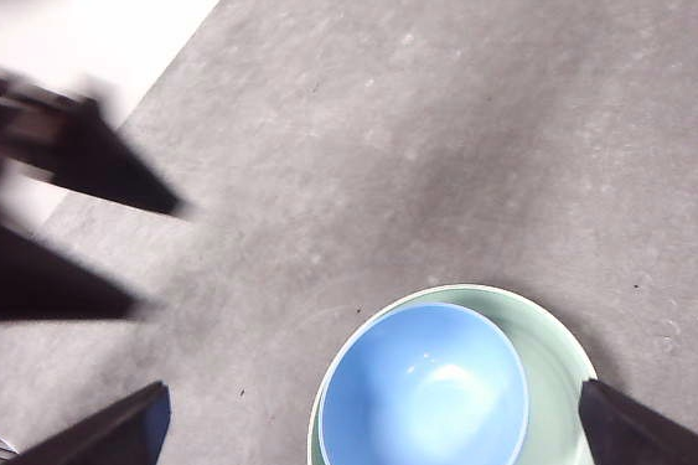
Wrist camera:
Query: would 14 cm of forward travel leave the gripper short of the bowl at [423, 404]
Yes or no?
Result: yes
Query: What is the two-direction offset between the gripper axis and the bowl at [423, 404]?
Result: To face the bowl at [423, 404] head-on, the hand should translate 3.4 cm to the right and 16.5 cm down.
